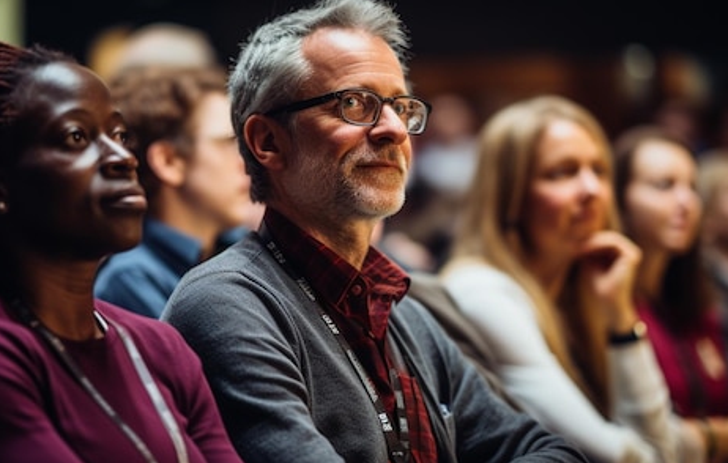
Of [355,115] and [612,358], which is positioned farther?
[612,358]

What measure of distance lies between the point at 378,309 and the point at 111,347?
1.93 ft

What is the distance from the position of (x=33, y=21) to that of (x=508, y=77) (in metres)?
3.89

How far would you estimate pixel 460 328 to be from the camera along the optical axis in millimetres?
2606

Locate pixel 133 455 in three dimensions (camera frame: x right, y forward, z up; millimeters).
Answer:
(-291, 1473, -283)

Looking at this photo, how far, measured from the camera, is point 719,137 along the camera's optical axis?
7.56m

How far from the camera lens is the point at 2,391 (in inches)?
53.4

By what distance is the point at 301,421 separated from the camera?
1712 millimetres

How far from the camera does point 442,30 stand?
7235 mm

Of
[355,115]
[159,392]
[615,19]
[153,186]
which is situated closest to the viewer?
[159,392]

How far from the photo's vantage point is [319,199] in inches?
80.0

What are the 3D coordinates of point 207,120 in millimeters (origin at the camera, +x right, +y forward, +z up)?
(-370, 2753, 262)

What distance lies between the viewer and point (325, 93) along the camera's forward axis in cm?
201

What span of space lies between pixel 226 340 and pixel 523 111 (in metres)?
1.60

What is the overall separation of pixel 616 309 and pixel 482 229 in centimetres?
40

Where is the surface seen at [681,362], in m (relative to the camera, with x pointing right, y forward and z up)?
(0.94, 3.52, -0.39)

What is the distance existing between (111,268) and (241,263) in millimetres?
667

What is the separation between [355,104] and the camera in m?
2.03

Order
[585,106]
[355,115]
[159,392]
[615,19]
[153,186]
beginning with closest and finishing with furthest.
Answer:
[159,392] → [355,115] → [153,186] → [615,19] → [585,106]

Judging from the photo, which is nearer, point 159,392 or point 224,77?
point 159,392

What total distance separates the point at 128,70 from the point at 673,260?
184 cm

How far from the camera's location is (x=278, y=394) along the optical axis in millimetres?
1730

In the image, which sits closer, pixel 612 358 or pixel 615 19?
pixel 612 358
